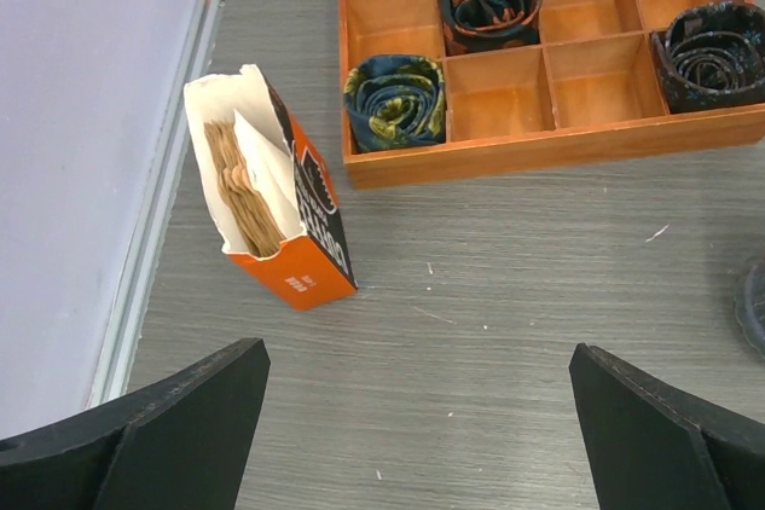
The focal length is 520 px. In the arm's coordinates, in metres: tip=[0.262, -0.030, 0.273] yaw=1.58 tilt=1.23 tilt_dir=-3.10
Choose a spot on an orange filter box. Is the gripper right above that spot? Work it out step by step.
Orange filter box: pixel (308, 272)
Where the gripper would land: (450, 438)
Gap right in the image ≈ -0.092 m
Gap up in the image ≈ 0.104 m
Image right, in the arm's axes = (cos(yaw), sin(yaw)) = (cos(1.58), sin(1.58)) = (-0.009, 1.000)
Image up, in the arm's axes = (-sin(yaw), cos(yaw)) = (-1.000, -0.009)
Move = gap right × image right + gap up × image up = -0.092 × (-0.009, 1.000) + 0.104 × (-1.000, -0.009) = (-0.103, -0.093) m
New position = tip + move = (0.262, -0.030) + (-0.103, -0.093) = (0.159, -0.123) m
Length of the move = √((-0.103)² + (-0.093)²) = 0.139 m
Lined up (within 0.02 m)? 0.139 ≥ 0.02, so no
